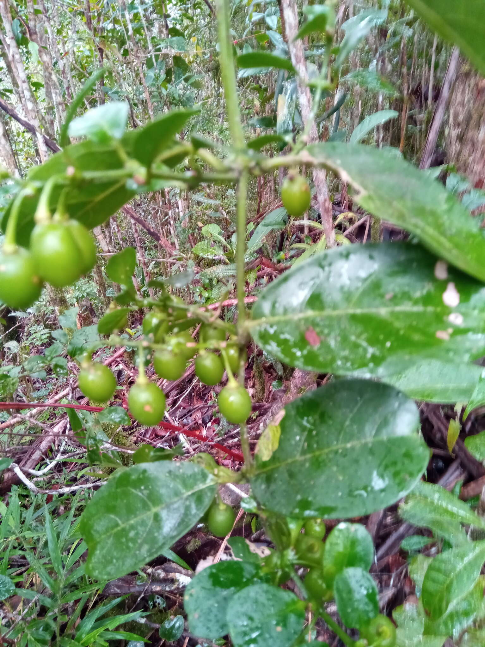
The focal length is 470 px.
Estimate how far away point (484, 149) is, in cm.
20.5
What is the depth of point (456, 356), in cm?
11.0
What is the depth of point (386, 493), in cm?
12.7
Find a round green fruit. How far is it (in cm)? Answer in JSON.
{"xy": [56, 254], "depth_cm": 10.6}
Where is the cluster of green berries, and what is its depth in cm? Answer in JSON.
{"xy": [173, 370], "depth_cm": 14.3}
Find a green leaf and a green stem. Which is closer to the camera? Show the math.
Green leaf: at (342, 452), depth ≈ 13.7 cm
Green stem: at (14, 220), depth ≈ 10.7 cm
Depths: 10.7 < 13.7
Answer: green stem
